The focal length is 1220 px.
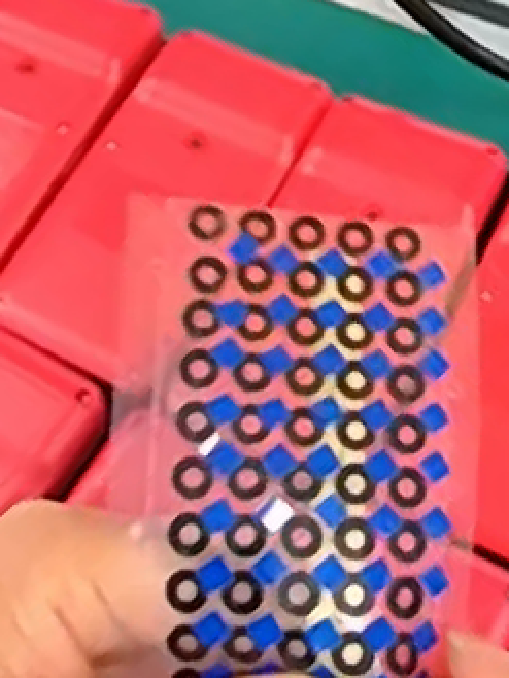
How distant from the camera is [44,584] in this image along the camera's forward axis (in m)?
0.224

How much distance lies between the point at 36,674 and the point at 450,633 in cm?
7.5

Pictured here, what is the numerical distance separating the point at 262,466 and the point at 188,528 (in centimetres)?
1.7

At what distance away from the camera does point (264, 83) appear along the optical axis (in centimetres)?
39.7

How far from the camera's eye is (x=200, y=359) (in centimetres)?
23.0

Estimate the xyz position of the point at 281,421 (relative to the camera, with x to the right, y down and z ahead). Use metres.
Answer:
(0.005, 0.015, 0.229)

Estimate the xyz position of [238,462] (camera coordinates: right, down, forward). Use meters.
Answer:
(-0.003, 0.022, 0.225)

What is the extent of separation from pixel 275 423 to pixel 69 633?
52 millimetres

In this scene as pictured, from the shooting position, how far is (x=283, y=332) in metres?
0.235

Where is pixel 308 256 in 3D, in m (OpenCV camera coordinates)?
(0.011, -0.016, 0.241)

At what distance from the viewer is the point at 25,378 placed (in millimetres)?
367

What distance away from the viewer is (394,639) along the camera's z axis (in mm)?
221

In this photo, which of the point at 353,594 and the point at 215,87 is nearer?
the point at 353,594

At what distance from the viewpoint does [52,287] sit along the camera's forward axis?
38.2 centimetres

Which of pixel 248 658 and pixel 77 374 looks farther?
pixel 77 374

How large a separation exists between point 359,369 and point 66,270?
17.0 cm

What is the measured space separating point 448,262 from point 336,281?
0.024 m

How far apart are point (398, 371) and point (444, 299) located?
0.019m

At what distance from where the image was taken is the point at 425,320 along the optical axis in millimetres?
241

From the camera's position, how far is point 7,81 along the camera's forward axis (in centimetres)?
41.1

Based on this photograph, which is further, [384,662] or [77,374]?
[77,374]
